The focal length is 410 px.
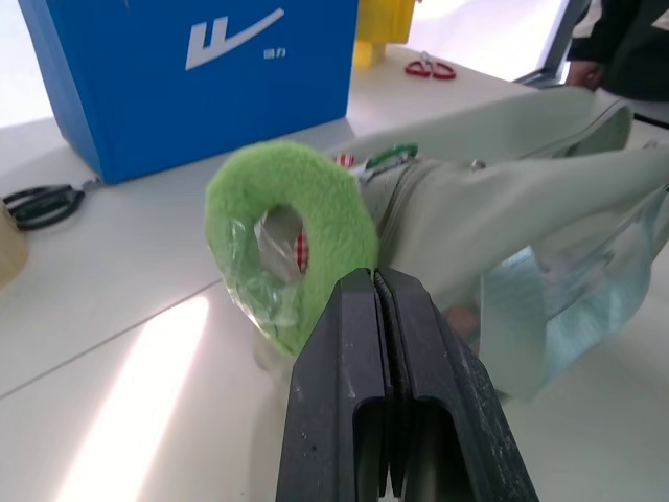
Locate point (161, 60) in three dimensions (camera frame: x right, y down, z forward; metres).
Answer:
(-0.155, -0.174, 0.367)

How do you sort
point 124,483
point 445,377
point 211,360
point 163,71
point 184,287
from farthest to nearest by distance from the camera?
point 163,71 → point 184,287 → point 211,360 → point 124,483 → point 445,377

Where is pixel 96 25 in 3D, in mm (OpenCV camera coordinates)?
(-188, -182, 323)

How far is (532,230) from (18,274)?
0.355 meters

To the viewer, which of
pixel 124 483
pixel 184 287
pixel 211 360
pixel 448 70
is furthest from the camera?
pixel 448 70

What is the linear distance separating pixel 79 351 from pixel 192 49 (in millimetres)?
281

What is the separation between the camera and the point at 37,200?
0.365 m

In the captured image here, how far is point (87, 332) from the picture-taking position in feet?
0.894

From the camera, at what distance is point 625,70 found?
34.01 inches

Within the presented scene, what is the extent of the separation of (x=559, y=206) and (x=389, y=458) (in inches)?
3.94

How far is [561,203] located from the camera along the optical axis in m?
0.128

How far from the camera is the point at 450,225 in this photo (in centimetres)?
12.1

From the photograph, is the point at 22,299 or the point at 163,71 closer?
the point at 22,299

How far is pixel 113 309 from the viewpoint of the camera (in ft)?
0.947

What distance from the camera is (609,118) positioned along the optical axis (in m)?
0.225

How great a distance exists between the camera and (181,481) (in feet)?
0.664

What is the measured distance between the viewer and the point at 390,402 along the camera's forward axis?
6.2cm

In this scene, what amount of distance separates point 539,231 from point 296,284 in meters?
0.076

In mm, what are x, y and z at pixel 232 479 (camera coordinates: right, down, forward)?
(-50, 113, 205)

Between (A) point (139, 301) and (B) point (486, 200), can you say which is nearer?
(B) point (486, 200)

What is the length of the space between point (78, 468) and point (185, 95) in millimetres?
326

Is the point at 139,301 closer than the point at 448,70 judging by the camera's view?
Yes

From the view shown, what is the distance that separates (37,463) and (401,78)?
0.699 m
